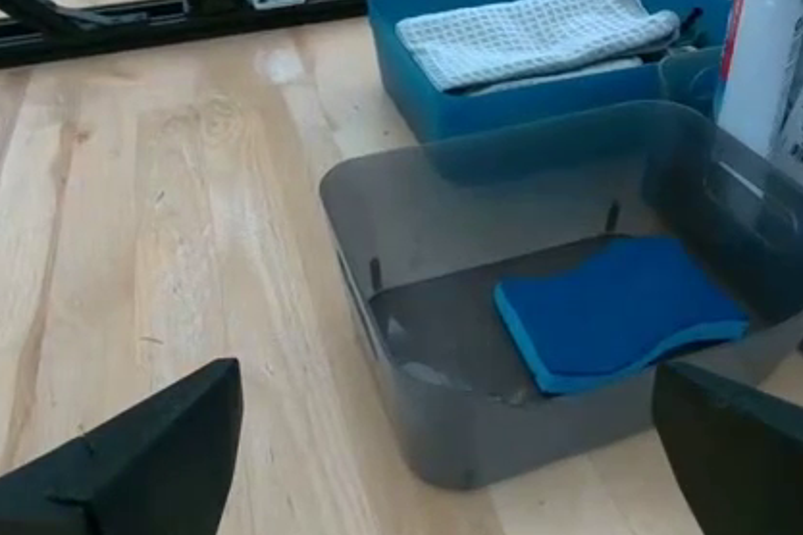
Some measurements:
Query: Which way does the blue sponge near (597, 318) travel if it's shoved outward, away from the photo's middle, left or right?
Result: right
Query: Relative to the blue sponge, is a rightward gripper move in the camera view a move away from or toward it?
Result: toward
